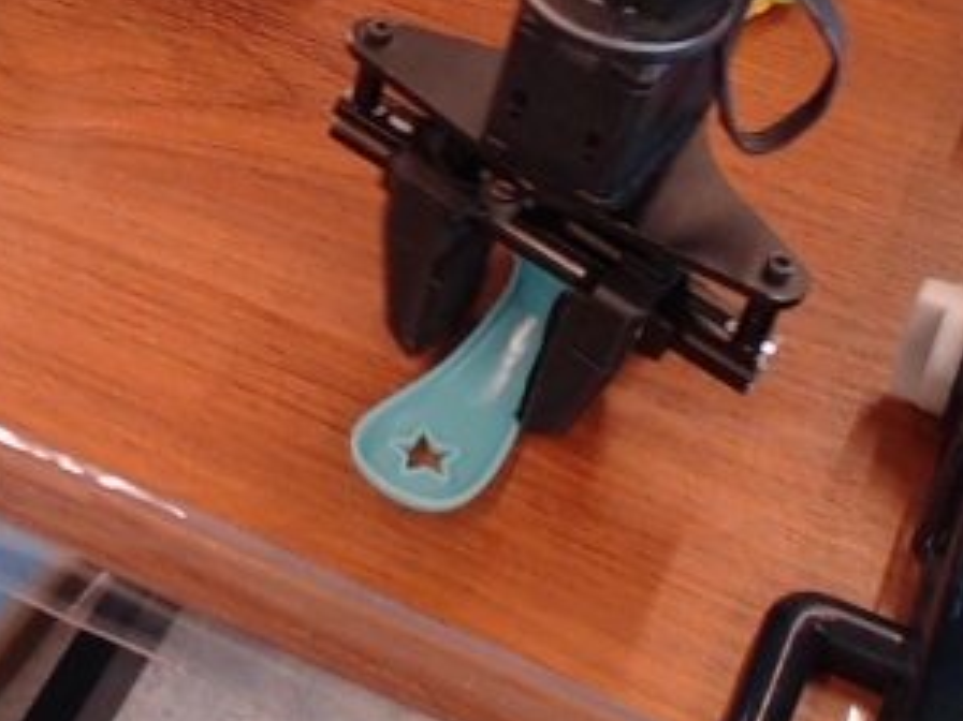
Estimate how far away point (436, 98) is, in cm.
38.4
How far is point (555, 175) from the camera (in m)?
0.37
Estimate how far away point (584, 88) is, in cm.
35.4
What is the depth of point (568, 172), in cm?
36.6
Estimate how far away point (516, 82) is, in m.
0.36
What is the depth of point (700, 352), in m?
0.38
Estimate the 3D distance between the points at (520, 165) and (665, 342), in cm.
4.6
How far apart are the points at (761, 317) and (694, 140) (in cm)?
3.9
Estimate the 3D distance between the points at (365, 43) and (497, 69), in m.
0.03
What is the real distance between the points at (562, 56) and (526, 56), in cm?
0.8
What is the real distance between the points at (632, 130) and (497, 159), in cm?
3.2
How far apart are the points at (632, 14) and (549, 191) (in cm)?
4.6
